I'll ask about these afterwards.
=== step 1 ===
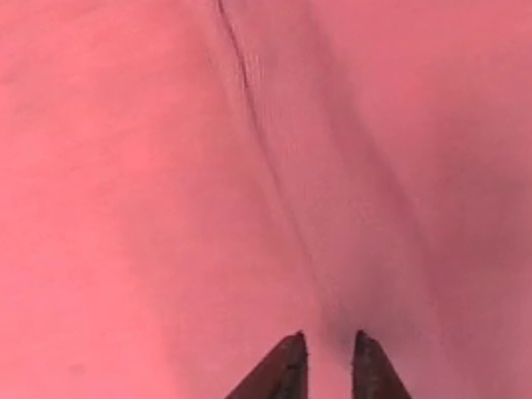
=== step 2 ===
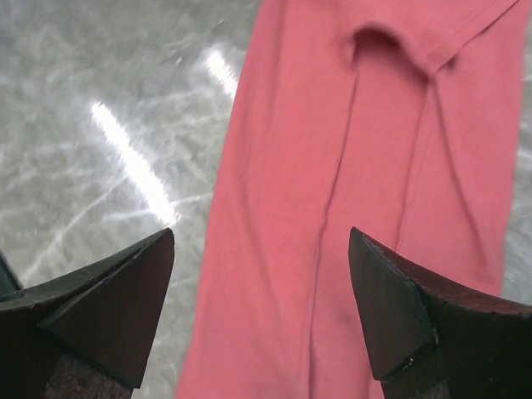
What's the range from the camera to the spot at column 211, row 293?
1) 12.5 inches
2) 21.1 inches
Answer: 1) 12.5 inches
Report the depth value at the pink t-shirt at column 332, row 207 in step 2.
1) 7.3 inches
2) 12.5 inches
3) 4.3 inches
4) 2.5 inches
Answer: 2) 12.5 inches
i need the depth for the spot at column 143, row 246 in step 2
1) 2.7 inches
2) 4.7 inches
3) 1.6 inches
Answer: 2) 4.7 inches
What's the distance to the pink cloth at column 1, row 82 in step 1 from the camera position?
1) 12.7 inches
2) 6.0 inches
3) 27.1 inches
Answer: 2) 6.0 inches
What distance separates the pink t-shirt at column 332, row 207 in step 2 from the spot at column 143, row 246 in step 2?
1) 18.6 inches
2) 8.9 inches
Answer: 2) 8.9 inches
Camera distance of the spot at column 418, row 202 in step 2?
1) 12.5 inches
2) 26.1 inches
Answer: 1) 12.5 inches
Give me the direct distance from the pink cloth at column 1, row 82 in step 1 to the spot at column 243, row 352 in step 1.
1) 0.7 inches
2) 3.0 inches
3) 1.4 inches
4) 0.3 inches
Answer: 2) 3.0 inches
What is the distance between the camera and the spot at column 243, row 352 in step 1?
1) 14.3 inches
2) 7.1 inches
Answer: 2) 7.1 inches
